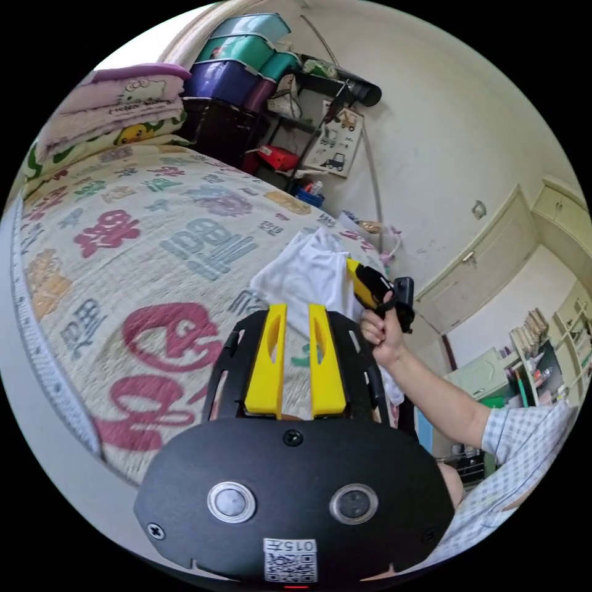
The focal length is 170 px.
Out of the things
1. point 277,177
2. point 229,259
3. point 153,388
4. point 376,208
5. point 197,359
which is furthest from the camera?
point 376,208

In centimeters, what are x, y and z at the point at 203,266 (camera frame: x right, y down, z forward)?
(-18.6, -6.9, 30.8)

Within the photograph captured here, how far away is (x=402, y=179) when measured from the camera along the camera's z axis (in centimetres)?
150.5

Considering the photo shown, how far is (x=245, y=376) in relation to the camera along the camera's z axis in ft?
0.235

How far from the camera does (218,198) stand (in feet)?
1.592

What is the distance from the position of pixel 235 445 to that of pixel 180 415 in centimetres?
19.6

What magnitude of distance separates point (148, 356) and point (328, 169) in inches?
86.54

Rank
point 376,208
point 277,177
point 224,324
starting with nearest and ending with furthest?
point 224,324 < point 277,177 < point 376,208

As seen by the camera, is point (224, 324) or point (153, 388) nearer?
point (153, 388)

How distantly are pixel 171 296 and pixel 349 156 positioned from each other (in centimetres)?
222.7

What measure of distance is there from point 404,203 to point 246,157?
185.9cm

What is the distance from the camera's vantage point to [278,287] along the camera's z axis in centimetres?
34.0

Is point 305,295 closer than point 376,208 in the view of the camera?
Yes

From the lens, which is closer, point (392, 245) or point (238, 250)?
point (238, 250)

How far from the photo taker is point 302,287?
38.3cm

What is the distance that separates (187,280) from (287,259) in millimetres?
221

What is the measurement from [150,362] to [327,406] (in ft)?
0.787

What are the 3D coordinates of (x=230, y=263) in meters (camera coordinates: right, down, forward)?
(-0.144, -0.082, 0.350)

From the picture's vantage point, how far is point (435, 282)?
2113mm

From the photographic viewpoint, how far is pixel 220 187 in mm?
543

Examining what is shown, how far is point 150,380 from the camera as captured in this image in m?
0.160

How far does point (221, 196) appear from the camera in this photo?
504 millimetres

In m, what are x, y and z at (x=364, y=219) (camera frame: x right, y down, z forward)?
(0.823, -1.023, 1.914)
